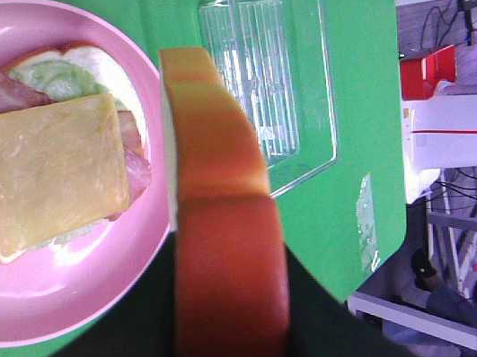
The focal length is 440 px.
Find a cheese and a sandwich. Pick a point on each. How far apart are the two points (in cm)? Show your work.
Cheese: at (53, 157), depth ≈ 27.1 cm
Sandwich: at (39, 141), depth ≈ 26.5 cm
Offset across the image ≈ 1.2 cm
Depth offset = 27.1 − 26.5 = 0.6 cm
Straight-line distance = √(offset across the image² + depth offset²) = √(1.2² + 0.6²) = 1.3 cm
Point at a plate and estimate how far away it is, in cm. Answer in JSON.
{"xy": [29, 300], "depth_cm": 28.8}
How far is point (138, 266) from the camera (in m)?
0.325
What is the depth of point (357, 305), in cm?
202.2
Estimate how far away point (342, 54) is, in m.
0.563
